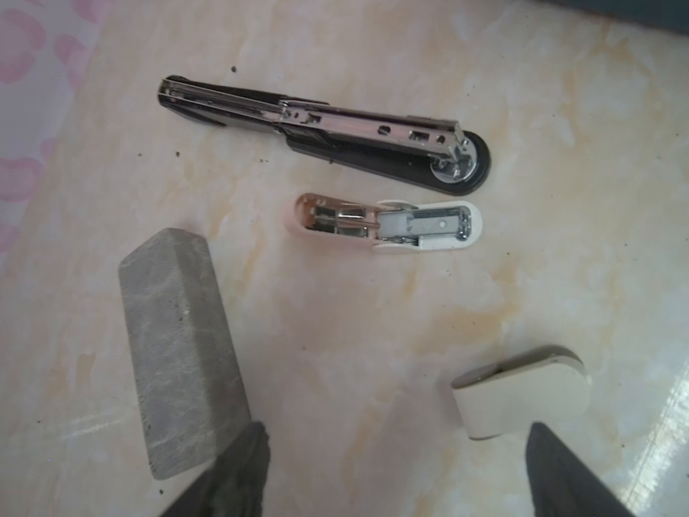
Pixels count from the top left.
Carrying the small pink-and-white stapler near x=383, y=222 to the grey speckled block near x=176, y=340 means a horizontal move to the left in the frame.
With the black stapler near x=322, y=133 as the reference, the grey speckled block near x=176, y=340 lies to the left in the picture.
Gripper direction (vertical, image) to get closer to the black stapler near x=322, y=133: up.
